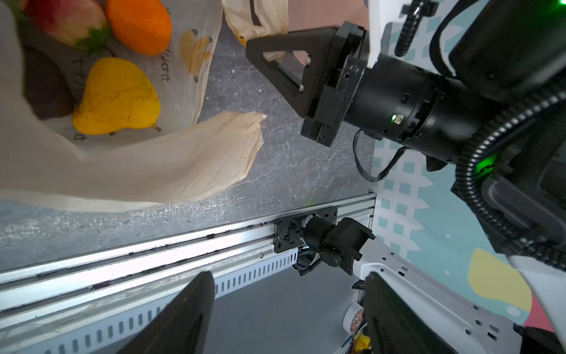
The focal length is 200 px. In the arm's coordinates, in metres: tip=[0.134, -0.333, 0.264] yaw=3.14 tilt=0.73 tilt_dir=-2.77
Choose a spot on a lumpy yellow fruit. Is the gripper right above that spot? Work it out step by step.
Lumpy yellow fruit: pixel (121, 100)
Where the gripper would land: (173, 179)
Error right in the image ~ -0.046 m
Error up in the image ~ 0.094 m
Image right, in the arm's axes = (cos(yaw), sin(yaw)) = (cos(3.14), sin(3.14)) = (-1.000, 0.002)
Image up, in the arm's axes = (-sin(yaw), cos(yaw)) = (-0.002, -1.000)
Move = error right * image right + error up * image up = -0.046 * (-1.000, 0.002) + 0.094 * (-0.002, -1.000) = (0.046, -0.094) m
Goal = tip + move = (0.134, -0.333) + (0.046, -0.094) = (0.180, -0.427) m
Distance to move = sqrt(0.046**2 + (-0.094)**2) = 0.105 m
Lined up (within 0.02 m)? 0.105 >= 0.02, so no
